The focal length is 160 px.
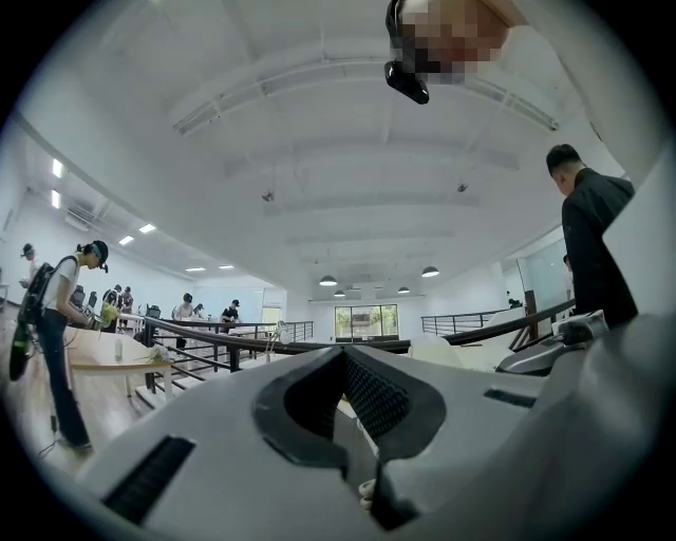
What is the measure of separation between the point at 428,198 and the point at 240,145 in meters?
3.828

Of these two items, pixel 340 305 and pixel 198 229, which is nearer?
pixel 198 229

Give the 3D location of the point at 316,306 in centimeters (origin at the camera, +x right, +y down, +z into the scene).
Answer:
(-105.6, 179.8, 745.3)

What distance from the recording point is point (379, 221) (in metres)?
4.006

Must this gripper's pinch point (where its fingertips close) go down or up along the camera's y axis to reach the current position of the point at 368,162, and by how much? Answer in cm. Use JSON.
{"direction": "up", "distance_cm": 190.7}

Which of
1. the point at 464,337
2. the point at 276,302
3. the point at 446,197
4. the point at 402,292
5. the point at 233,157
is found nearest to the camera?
the point at 464,337

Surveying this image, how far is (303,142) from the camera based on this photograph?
6.662 ft

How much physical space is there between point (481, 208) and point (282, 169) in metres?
4.820

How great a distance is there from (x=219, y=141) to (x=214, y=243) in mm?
1740

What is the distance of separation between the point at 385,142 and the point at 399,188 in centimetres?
115.0

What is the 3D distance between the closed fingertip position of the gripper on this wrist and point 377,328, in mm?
7582

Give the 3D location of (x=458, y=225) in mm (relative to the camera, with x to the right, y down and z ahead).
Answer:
(3532, -1286, 3957)

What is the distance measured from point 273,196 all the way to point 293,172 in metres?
0.745

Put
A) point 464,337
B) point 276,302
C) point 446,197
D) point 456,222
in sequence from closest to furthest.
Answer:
point 464,337 < point 446,197 < point 456,222 < point 276,302

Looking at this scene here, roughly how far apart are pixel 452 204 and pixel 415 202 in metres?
1.003

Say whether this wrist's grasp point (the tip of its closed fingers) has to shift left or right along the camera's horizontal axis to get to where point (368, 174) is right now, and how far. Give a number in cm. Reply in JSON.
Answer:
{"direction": "right", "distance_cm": 54.8}

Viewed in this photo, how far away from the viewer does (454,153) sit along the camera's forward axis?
2.063 m

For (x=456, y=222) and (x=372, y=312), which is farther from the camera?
(x=372, y=312)

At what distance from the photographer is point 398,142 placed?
2051 millimetres

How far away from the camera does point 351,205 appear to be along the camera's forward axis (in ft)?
11.447

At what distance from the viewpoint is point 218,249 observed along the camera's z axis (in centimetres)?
256.8

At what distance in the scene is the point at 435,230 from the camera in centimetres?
426.2

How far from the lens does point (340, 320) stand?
721.6cm

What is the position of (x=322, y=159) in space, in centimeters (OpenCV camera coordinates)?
(-26.3, -183.9, 234.4)

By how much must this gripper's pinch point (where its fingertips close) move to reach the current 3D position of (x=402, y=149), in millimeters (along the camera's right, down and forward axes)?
(1053, -2030, 2054)

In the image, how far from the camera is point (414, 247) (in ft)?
16.601
